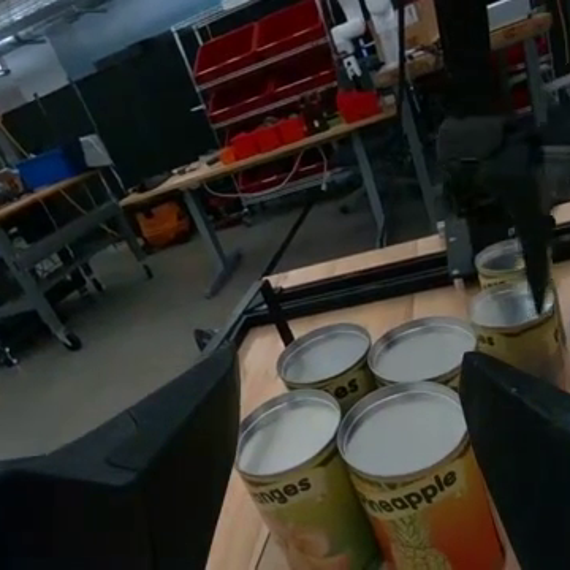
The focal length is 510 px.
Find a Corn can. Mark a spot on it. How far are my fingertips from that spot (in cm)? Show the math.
Where the fingertips would meet: pixel (363, 379), depth ≈ 11.0 cm
Corn can: pixel (323, 361), depth ≈ 33.4 cm
Forward = object depth - fingertip depth = 33.4 - 11.0 = 22.4 cm
Right of the fingertips ≈ -0.5 cm
Down from the fingertips ≈ 2.8 cm
Total distance = √(forward² + right² + down²) = √(22.4² + (-0.5)² + 2.8²) = 22.6 cm
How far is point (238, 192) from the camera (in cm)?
364.0
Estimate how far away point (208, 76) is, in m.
3.515
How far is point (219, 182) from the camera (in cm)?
380.0
